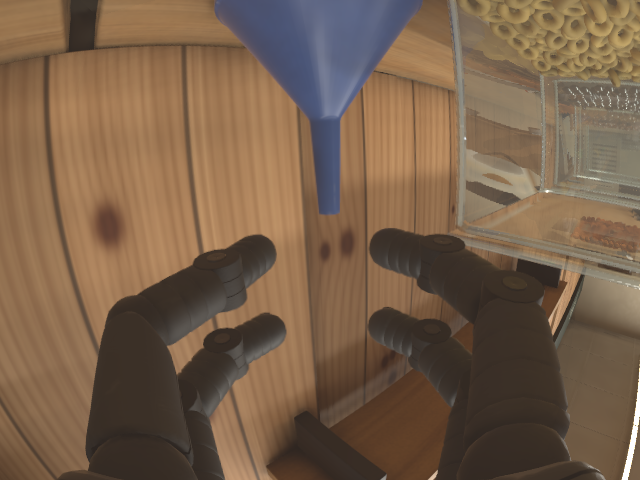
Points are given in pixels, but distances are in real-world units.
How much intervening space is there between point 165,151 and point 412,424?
1.398 ft

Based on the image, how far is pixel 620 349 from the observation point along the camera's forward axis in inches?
100.72

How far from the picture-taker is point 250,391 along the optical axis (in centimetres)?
30.0

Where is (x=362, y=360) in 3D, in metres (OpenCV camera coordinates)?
(0.060, 0.169, 0.439)

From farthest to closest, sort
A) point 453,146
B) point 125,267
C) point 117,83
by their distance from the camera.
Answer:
1. point 453,146
2. point 125,267
3. point 117,83

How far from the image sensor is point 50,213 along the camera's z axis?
6.53 inches

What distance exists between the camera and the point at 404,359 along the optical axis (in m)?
0.52

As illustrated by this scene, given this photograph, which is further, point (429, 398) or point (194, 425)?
point (429, 398)

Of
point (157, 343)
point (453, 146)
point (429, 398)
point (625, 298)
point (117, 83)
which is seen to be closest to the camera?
point (157, 343)

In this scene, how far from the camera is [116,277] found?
20.4cm

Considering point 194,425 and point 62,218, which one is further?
point 62,218

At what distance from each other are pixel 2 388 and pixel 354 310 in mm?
382

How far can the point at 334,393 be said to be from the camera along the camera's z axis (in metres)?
0.41

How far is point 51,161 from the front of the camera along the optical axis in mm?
160

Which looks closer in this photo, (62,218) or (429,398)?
(62,218)

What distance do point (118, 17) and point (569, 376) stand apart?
3.79 m

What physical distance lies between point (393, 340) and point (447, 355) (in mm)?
26

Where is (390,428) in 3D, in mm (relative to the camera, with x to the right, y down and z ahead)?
(94, 250, 382)

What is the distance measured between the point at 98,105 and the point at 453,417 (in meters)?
0.25

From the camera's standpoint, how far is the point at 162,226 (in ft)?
0.72

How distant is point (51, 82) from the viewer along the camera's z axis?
147 mm

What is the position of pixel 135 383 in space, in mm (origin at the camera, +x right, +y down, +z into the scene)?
(-34, 26, 50)

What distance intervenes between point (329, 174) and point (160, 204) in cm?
12.7
